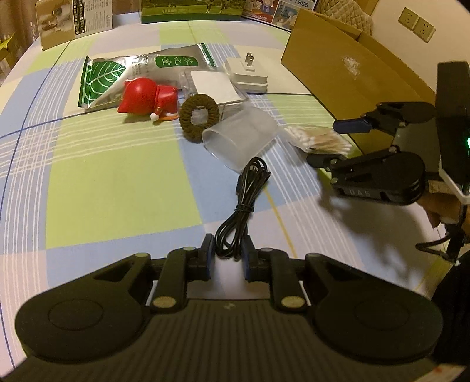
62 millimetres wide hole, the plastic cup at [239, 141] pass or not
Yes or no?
yes
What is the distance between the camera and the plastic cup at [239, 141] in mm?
206
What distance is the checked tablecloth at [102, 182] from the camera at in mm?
184
